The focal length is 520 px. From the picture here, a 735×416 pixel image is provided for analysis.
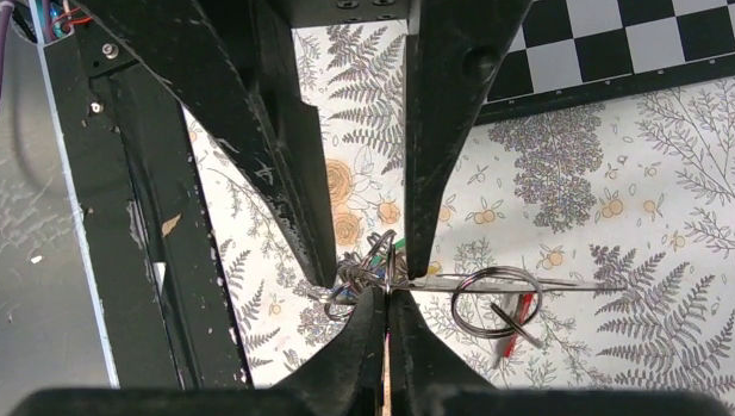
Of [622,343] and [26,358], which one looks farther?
[26,358]

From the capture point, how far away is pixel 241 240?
17.86 inches

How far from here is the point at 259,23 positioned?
11.9 centimetres

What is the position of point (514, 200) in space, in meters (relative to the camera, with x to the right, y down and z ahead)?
(0.116, -0.005, 0.404)

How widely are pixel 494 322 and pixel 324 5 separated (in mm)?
315

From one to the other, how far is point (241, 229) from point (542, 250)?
254 millimetres

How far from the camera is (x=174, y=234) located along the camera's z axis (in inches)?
18.41

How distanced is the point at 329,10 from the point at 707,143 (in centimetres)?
35.2

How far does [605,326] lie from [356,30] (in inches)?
12.40

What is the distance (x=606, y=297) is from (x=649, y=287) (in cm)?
3.2

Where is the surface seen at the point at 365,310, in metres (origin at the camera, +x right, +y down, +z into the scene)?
(0.000, 0.024, 0.119)

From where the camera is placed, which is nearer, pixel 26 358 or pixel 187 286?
pixel 187 286

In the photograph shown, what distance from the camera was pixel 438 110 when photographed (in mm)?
109

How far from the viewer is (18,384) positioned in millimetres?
488

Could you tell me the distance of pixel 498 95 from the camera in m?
0.40

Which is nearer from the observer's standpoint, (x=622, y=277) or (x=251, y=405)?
(x=251, y=405)

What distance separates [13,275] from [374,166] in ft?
1.20

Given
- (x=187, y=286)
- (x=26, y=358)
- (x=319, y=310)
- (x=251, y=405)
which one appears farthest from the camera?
(x=26, y=358)

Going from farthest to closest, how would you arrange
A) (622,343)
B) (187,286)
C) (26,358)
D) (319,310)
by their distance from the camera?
(26,358), (187,286), (319,310), (622,343)

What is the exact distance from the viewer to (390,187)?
428 millimetres

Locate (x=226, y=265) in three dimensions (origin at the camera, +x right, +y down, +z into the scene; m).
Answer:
(-0.122, 0.050, 0.454)

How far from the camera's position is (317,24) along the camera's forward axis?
0.16 metres

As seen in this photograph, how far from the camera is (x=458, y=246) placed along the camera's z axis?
0.41m
